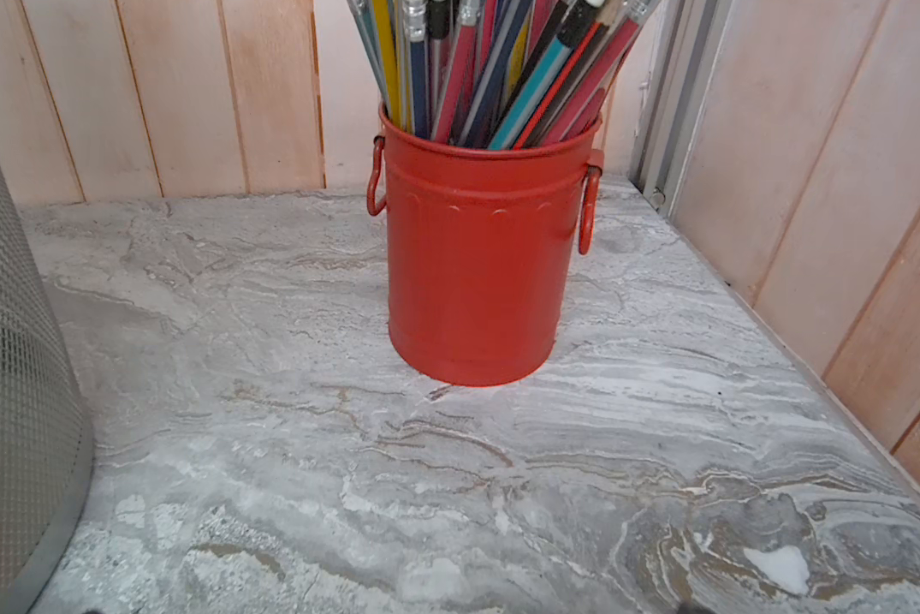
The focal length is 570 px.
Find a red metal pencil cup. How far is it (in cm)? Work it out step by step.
Pixel: (477, 265)
Edges: (388, 255), (572, 255)
Span in pixels = 572 - 388 = 184 px
Real span ≈ 8.7 cm
Distance from the camera = focal length · real span / span in pixels = 570 · 8.7 / 184 = 27.0 cm
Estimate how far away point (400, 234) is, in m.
0.266
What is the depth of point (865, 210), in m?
0.307
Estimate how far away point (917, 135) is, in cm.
28.1
